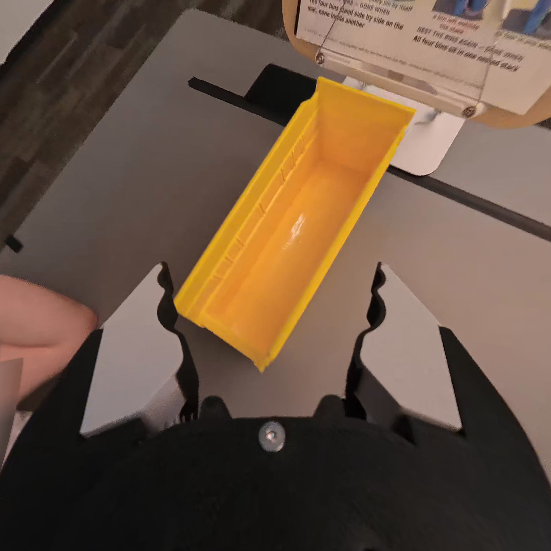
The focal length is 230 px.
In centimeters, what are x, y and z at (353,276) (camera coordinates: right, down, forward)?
(12.7, 0.1, 37.6)

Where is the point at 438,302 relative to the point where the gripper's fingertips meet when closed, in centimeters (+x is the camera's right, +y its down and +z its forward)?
(24.8, 5.4, 19.8)

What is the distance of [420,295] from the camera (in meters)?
0.356

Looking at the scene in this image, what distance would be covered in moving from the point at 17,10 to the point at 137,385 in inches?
119.89

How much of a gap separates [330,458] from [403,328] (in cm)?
5.2

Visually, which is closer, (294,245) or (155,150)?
(294,245)

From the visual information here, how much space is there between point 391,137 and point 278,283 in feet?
0.695

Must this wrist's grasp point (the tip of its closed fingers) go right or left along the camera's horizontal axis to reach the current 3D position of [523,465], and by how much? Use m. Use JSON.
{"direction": "right", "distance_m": 0.054}

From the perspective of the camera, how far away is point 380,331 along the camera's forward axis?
81 mm

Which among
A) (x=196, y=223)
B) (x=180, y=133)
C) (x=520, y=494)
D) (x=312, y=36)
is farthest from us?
(x=180, y=133)

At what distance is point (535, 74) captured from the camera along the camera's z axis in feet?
0.731

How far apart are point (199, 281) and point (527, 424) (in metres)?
0.460

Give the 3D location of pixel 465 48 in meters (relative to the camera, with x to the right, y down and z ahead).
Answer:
(0.193, -0.231, 0.235)

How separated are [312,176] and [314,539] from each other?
0.360 metres

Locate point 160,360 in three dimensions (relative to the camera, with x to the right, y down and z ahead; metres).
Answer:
(-0.035, 0.026, 0.071)

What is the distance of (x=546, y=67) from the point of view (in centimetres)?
21.7

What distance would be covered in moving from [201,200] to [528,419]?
1.965 ft

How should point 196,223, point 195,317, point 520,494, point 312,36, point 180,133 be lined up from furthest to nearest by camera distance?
point 180,133
point 196,223
point 312,36
point 195,317
point 520,494

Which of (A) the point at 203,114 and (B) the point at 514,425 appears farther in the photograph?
(A) the point at 203,114

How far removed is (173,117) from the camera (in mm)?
490

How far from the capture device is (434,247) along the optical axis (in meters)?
0.367

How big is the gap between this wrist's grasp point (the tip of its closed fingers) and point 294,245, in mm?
176

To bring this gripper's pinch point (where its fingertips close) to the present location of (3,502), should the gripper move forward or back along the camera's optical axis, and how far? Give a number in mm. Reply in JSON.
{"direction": "back", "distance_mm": 109}

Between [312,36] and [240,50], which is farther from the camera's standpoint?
[240,50]

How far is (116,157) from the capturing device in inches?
19.27

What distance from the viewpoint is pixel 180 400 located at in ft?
0.230

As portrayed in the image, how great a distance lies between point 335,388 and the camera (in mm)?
348
